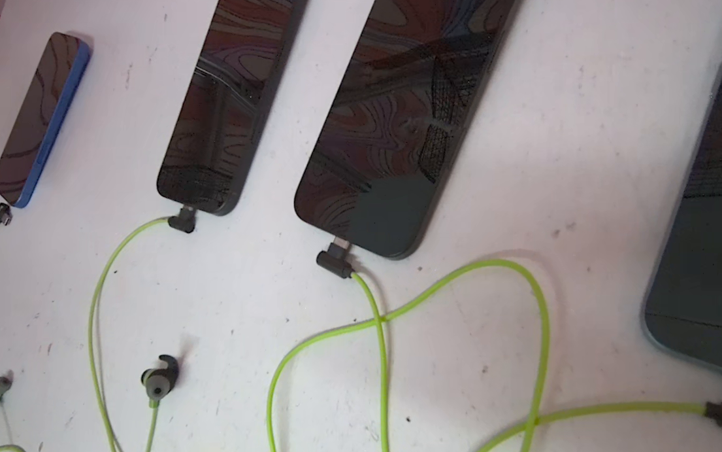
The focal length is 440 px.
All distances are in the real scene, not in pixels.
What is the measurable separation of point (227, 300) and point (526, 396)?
0.16 m

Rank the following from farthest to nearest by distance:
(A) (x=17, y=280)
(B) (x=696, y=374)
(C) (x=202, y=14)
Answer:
(A) (x=17, y=280)
(C) (x=202, y=14)
(B) (x=696, y=374)

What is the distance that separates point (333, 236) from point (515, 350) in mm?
98

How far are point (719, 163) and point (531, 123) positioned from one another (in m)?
0.06

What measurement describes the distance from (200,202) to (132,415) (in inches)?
4.92

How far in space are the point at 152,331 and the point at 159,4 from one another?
24.7 cm

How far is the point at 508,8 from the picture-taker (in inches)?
7.89

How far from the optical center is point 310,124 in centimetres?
24.8

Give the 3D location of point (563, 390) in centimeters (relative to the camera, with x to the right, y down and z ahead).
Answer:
(7.1, 5.5, 15.3)

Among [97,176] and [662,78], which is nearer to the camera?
[662,78]

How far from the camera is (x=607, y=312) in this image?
0.507ft

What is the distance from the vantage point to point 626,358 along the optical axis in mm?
148

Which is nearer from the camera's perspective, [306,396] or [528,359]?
[528,359]

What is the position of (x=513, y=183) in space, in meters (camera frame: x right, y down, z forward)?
(0.062, -0.015, 0.185)

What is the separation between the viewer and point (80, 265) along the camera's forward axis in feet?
1.04

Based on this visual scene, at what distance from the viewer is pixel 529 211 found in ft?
0.58

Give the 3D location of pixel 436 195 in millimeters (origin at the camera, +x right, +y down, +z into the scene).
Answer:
(32, -11, 194)

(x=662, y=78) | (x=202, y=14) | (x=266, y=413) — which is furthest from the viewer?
(x=202, y=14)

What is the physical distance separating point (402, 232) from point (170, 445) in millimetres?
168

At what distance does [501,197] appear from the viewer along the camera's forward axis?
185 mm

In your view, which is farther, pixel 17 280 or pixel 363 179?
pixel 17 280

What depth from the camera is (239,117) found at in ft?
0.87

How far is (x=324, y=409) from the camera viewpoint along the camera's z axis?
0.19 meters
